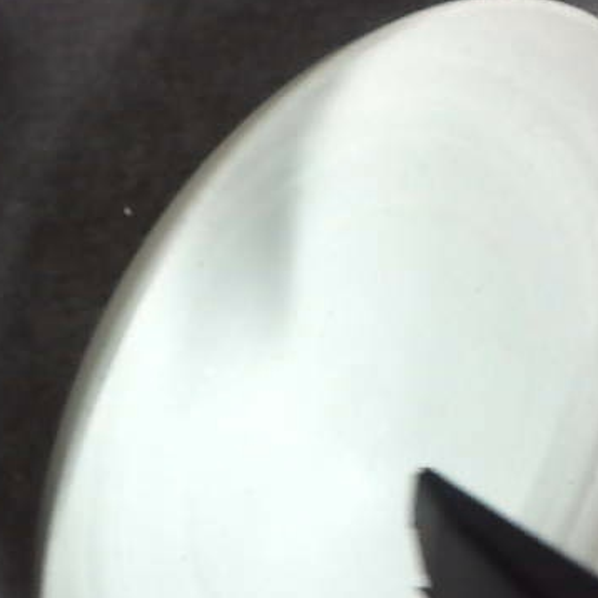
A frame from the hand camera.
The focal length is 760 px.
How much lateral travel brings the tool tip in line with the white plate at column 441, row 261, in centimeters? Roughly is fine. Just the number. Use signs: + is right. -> +6
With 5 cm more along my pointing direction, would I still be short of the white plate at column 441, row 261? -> yes
